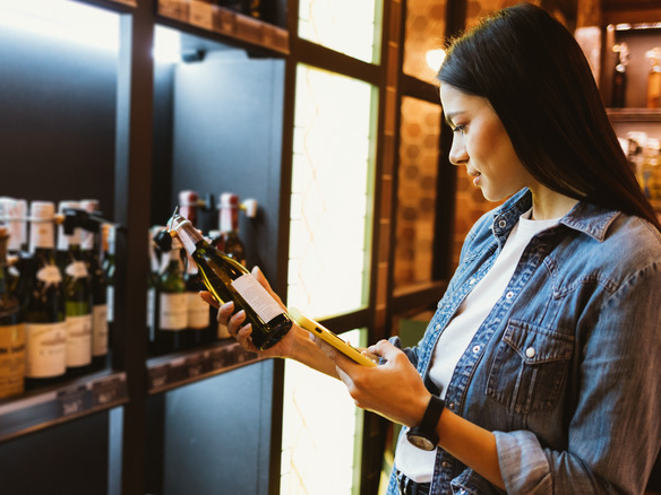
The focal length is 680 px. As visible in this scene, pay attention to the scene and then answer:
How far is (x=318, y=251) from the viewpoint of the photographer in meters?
2.29

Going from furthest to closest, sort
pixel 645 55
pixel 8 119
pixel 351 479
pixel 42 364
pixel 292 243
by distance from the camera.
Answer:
1. pixel 645 55
2. pixel 351 479
3. pixel 292 243
4. pixel 8 119
5. pixel 42 364

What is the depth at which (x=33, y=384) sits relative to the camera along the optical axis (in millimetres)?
1393

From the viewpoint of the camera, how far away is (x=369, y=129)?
8.32 ft

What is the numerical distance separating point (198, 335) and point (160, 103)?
0.80 meters

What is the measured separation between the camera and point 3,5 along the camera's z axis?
1.58m

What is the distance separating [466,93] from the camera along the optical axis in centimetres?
119

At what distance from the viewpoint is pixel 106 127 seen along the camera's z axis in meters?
2.03

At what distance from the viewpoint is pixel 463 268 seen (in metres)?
1.42

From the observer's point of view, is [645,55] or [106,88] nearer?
[106,88]

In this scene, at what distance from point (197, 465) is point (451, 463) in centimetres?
121

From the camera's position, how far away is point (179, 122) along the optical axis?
2178 millimetres

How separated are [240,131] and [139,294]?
2.26ft

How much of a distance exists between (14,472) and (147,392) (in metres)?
0.55

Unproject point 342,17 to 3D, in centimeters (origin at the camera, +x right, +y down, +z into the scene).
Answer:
(4, -79, 234)

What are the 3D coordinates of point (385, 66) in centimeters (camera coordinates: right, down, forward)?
(20, -67, 251)

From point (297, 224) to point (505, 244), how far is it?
92 cm

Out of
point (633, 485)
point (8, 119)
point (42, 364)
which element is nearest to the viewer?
point (633, 485)

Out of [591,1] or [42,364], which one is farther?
[591,1]

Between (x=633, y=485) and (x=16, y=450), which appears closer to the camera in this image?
(x=633, y=485)

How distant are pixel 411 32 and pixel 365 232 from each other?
1082 millimetres

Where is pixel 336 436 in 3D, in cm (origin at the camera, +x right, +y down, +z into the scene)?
(2, 71, 257)

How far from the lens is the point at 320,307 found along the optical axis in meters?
2.33
